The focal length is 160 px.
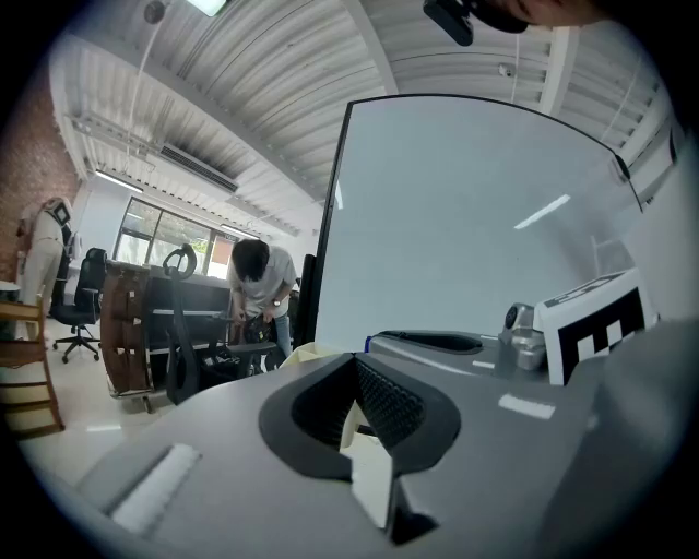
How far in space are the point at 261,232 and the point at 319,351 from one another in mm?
4901

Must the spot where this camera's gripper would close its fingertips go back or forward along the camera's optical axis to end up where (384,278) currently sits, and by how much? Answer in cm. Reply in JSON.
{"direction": "forward", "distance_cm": 16.8}

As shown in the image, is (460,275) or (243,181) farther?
(243,181)

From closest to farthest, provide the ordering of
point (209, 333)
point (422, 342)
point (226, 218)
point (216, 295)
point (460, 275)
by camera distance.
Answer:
point (422, 342)
point (460, 275)
point (209, 333)
point (216, 295)
point (226, 218)

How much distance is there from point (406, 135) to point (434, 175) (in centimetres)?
14.8

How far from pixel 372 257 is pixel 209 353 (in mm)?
1277

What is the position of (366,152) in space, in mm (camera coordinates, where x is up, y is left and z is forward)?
(304, -36, 341)

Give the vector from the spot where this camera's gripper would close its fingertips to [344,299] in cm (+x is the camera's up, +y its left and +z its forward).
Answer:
(1.4, 2.0, 18.3)

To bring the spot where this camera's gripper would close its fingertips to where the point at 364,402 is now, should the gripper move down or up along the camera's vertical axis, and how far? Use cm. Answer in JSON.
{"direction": "down", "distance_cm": 2.5}

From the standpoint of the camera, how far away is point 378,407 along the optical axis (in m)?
0.079

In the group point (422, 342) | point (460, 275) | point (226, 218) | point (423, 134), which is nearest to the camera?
point (422, 342)

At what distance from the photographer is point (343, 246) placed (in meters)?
0.312

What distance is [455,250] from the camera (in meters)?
0.249

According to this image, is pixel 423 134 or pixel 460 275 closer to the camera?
pixel 460 275

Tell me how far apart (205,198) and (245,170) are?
4.919ft

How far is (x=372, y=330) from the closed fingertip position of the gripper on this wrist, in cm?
16.5

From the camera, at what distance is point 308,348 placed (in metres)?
0.270

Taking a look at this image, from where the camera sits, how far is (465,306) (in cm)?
23.0

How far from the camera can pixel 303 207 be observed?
3.370 m

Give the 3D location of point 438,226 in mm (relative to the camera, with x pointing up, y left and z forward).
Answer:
(91, -154, 265)

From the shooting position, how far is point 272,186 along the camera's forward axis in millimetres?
2651

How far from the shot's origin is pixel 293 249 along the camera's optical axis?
169.44 inches

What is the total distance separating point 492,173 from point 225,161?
3.273m

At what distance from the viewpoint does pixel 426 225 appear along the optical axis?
27.2cm

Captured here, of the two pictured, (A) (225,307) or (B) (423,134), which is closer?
(B) (423,134)

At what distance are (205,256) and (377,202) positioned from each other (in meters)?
5.065

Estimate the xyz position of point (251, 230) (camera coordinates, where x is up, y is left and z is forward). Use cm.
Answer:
(132.2, 280.8, 415.2)
